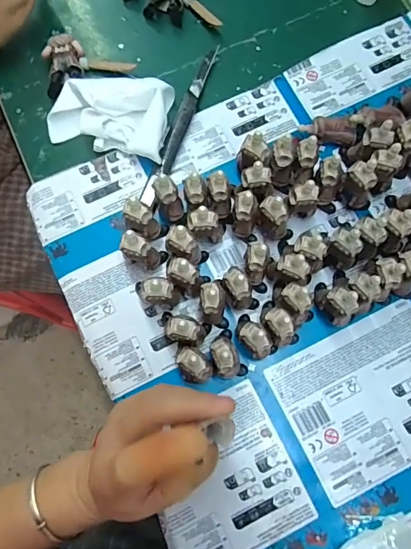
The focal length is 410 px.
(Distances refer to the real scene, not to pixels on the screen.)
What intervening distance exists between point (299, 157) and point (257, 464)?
9.32 inches

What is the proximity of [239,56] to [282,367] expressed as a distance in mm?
294

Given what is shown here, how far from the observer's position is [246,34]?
1.309 ft

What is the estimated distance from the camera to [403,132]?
32.3 centimetres

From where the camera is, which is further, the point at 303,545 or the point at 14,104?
the point at 14,104

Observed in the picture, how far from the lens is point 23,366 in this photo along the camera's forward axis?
3.398 feet

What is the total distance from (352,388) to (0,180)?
0.458 m

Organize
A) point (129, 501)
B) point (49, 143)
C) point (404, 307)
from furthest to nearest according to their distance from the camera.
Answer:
point (49, 143) > point (404, 307) > point (129, 501)

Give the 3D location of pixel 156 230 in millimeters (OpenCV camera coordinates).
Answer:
(-40, -36, 334)

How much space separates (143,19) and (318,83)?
184 mm

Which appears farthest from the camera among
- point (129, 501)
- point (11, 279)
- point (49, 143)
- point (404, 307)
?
point (11, 279)

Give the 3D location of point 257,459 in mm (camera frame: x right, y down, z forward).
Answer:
(39, 138, 305)

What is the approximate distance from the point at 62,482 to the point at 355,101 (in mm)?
400

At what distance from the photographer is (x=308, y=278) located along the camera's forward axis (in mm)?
340

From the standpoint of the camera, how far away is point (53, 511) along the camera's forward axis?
0.286 metres

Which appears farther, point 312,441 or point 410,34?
point 410,34

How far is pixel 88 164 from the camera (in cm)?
36.6

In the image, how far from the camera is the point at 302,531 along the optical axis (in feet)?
0.971

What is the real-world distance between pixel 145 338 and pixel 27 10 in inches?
12.27

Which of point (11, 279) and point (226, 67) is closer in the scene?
point (226, 67)

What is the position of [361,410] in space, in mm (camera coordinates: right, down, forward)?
(120, 104, 314)

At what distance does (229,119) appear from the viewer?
376mm

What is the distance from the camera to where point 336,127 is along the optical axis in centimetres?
35.3
